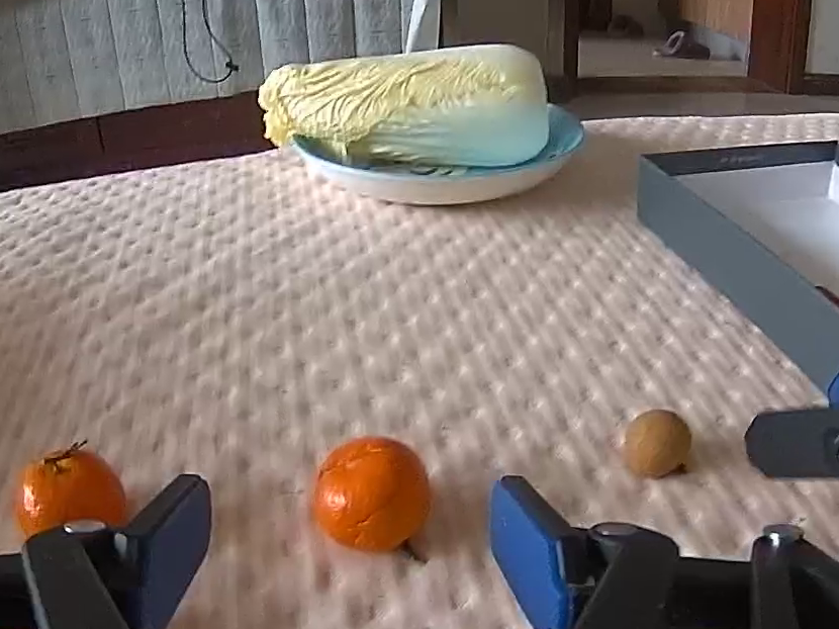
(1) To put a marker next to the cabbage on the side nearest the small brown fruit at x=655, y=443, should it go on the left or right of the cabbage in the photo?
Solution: Right
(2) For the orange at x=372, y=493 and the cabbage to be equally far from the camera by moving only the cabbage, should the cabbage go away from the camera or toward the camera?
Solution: Toward the camera
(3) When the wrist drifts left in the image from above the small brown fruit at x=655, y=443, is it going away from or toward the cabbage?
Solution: Toward
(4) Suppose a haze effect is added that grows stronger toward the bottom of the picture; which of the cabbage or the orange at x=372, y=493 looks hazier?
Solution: The orange
